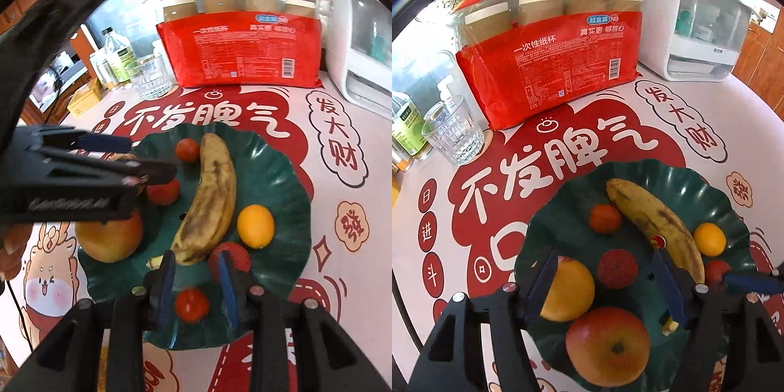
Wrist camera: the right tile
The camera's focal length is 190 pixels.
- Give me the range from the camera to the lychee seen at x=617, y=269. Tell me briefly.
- Close to 137 mm.
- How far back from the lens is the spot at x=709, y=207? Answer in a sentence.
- I'd estimate 166 mm.
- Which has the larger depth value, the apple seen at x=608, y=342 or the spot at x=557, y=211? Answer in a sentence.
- The more distant is the spot at x=557, y=211.
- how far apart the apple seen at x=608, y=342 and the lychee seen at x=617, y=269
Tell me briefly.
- Estimated: 59 mm.
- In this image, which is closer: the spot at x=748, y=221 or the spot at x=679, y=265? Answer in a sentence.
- The spot at x=679, y=265 is nearer the lens.
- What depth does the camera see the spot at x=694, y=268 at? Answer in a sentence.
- The depth is 124 mm.
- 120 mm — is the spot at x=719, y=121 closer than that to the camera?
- No.
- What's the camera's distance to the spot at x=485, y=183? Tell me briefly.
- Looks like 221 mm.
